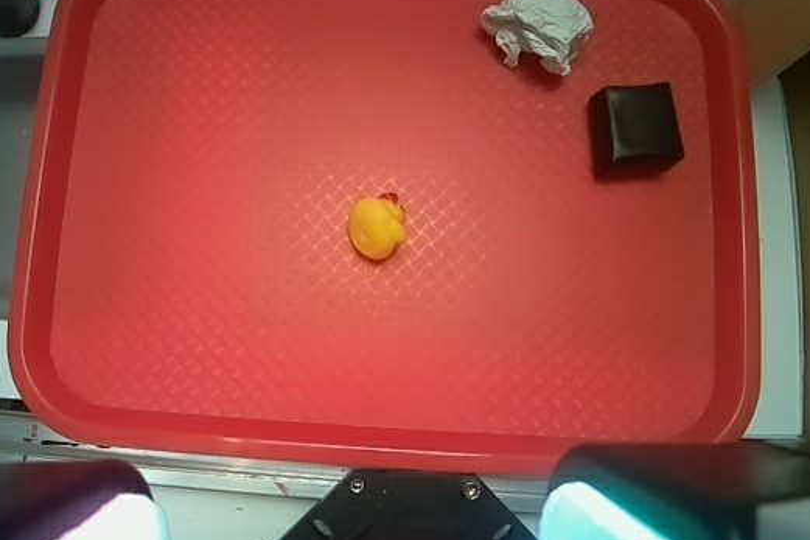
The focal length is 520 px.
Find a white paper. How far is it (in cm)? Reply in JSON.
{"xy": [538, 25], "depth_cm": 30.6}
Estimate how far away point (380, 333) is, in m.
0.316
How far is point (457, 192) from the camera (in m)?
0.324
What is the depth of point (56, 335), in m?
0.322
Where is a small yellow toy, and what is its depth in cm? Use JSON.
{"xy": [378, 227], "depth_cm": 30.8}
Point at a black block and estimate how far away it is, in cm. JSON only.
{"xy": [636, 129], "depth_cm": 30.1}
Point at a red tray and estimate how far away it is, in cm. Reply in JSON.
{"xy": [97, 347], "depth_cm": 31.9}
